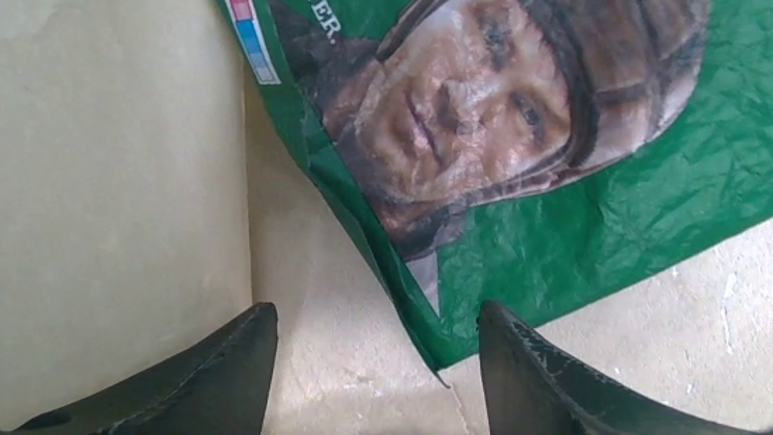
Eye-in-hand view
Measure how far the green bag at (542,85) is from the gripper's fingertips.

Roughly 3.3 inches

